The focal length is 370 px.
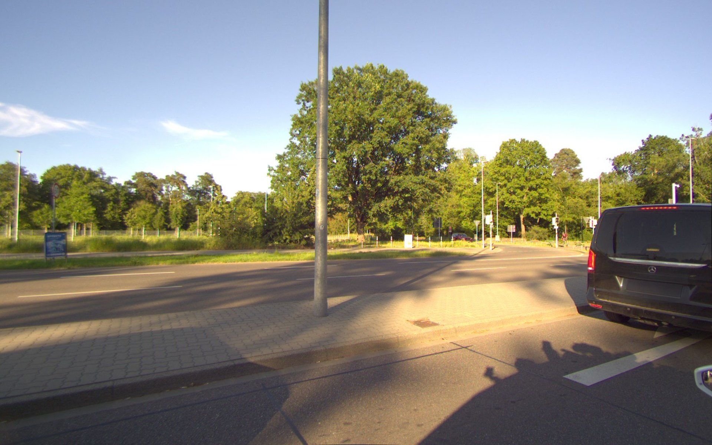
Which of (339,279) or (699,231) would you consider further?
(339,279)

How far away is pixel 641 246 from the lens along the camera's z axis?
16.4ft

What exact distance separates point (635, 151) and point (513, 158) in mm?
27591

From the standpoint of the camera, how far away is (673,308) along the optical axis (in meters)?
4.69

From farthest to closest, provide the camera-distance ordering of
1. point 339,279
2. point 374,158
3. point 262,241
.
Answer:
point 374,158 → point 262,241 → point 339,279

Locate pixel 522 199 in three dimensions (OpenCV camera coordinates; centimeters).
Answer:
(3344, -499, 7451)

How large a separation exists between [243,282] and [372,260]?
759cm

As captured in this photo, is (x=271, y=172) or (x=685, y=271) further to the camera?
(x=271, y=172)

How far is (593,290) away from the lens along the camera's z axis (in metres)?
5.50

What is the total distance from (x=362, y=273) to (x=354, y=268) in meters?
1.55

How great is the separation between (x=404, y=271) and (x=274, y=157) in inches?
1472

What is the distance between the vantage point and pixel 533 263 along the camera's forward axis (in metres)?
15.3

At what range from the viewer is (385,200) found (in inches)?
1687

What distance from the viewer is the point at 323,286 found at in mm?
8608

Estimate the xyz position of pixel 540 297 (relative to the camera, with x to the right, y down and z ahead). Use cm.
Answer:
(348, 134, 699)

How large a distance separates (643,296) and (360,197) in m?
41.5

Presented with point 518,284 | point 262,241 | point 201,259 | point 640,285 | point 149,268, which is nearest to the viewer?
point 640,285

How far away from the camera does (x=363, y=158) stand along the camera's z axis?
130 ft

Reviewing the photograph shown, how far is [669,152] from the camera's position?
65840 mm

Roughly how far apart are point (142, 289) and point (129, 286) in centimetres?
55

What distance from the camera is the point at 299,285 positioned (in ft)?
28.8

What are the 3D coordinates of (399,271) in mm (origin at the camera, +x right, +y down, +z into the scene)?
(1349, 1450, 11993)

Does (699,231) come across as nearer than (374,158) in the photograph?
Yes
